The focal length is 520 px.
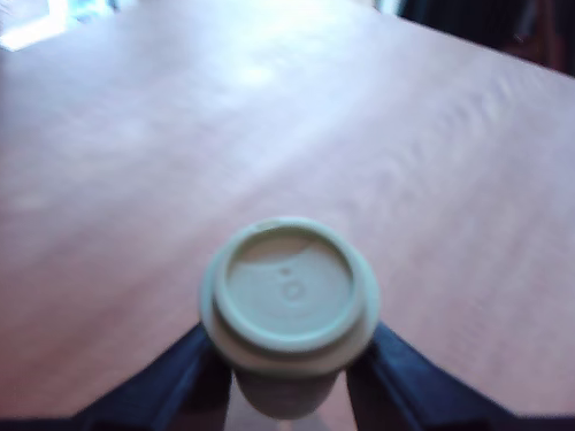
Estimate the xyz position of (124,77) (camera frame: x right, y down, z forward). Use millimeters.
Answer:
(-131, -111, 412)

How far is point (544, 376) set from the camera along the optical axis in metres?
0.249

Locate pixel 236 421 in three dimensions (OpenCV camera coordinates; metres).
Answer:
(-0.022, 0.086, 0.221)

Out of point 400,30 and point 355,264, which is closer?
point 355,264

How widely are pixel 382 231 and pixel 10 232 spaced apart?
0.688ft

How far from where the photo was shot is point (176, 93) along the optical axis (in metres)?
0.401

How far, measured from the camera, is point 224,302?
3.70 inches

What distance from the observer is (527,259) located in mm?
301

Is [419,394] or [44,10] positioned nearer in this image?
[419,394]

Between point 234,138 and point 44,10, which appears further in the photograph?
point 44,10

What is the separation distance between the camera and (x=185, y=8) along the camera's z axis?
0.521 m

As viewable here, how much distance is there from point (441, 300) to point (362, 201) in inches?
3.13

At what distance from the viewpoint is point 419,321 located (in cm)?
26.4

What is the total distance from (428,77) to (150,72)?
232 millimetres

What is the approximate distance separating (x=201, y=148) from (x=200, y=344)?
0.259 meters

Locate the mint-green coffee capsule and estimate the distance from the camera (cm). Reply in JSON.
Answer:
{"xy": [288, 297], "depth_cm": 9.8}

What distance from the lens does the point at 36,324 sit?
0.245m

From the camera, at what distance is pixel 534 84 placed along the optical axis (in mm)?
448
